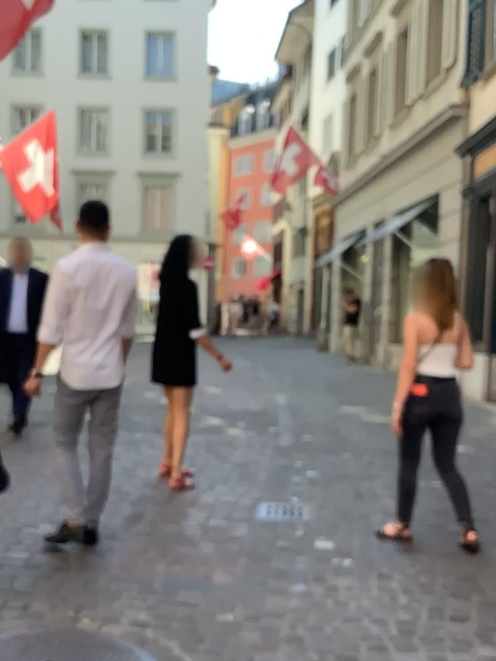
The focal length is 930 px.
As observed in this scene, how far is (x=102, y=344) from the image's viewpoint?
4.68 m

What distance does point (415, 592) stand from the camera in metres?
4.16

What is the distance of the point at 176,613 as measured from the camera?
3792mm

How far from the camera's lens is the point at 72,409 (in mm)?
4731

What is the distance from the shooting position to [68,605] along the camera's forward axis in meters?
3.82

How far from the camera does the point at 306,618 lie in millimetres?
3790

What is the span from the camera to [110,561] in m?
4.48

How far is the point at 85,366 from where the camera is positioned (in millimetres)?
4686

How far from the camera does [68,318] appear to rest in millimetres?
4706
